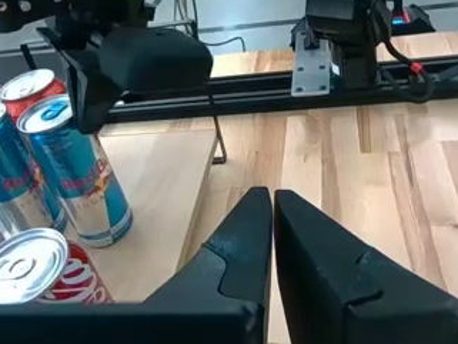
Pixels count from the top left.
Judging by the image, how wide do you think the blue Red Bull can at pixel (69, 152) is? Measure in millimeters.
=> approximately 52 millimeters
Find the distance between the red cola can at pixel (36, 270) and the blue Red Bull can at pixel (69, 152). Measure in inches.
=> approximately 5.2 inches
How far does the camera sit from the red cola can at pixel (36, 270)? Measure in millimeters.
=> approximately 248 millimeters
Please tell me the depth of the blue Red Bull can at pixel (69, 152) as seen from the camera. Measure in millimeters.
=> approximately 365 millimeters
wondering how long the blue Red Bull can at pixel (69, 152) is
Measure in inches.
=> approximately 5.6 inches
